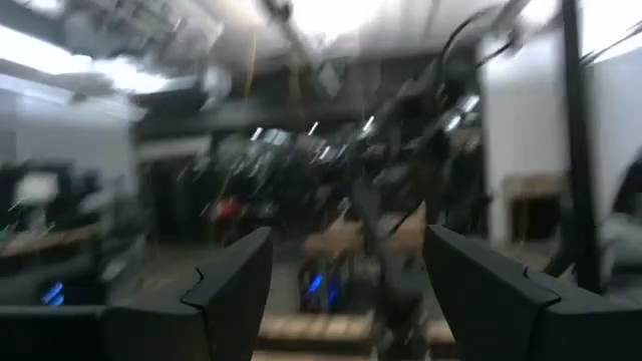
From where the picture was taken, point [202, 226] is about 502 cm away.
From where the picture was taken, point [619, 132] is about 328 cm away.
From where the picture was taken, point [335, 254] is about 211 cm away.
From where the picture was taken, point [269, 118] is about 467 cm away.
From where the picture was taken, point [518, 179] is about 421 cm away.
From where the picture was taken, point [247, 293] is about 8 cm away.
